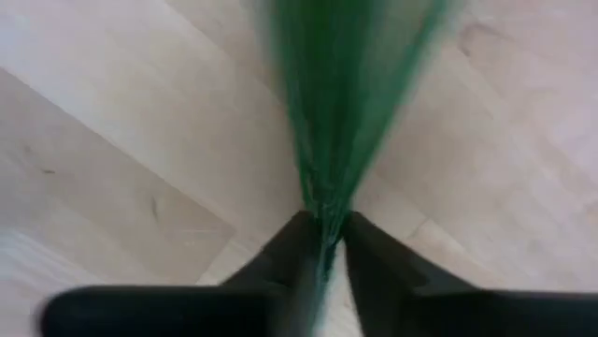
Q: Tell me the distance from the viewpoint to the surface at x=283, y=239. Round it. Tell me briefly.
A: The surface at x=283, y=239 lies at roughly 8 centimeters from the camera.
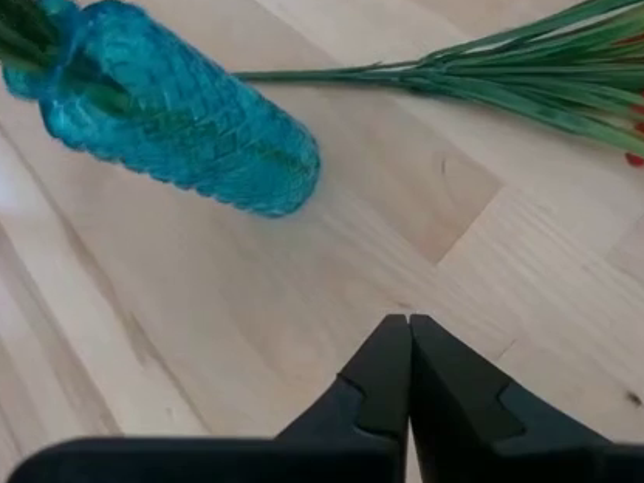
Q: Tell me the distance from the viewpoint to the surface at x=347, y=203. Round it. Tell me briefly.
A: The surface at x=347, y=203 lies at roughly 25 centimeters from the camera.
